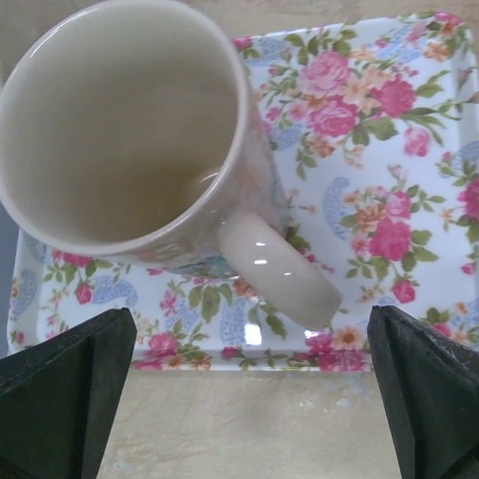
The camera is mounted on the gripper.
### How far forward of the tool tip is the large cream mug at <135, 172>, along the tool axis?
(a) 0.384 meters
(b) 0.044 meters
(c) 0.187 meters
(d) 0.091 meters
d

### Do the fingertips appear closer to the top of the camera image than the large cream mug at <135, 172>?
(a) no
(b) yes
a

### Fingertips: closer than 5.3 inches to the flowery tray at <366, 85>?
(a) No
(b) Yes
a

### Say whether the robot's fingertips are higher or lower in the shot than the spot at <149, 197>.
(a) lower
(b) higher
a

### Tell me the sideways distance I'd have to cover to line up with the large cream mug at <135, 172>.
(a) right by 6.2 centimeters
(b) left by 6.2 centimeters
b

